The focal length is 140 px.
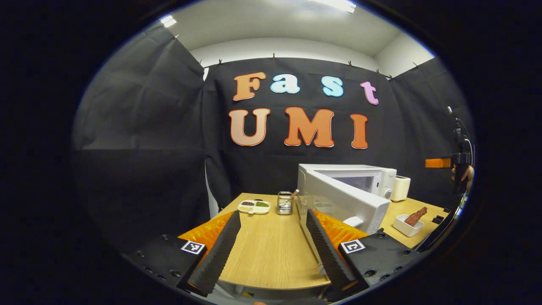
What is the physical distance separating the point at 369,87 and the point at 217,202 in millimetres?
1796

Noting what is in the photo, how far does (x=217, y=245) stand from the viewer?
7.3cm

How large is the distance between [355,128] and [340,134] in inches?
5.62

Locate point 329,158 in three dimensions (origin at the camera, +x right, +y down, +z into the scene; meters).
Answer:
(0.419, 0.026, 0.905)

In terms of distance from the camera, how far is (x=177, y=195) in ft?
2.18

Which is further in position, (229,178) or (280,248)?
(229,178)

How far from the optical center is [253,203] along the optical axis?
658 millimetres

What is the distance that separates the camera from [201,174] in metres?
0.94

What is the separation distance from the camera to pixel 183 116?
2.456 ft

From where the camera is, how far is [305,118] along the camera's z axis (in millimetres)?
907

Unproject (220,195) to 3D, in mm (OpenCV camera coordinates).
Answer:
(-422, 390, 1049)

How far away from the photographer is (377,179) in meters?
0.42

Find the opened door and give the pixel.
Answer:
(343, 203)

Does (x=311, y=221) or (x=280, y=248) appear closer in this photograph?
(x=311, y=221)

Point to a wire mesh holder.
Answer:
[285, 203]

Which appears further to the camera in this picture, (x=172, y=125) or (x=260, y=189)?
(x=260, y=189)

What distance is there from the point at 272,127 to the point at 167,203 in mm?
891

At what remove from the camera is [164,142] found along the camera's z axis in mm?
583

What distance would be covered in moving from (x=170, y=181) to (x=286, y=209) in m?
0.66
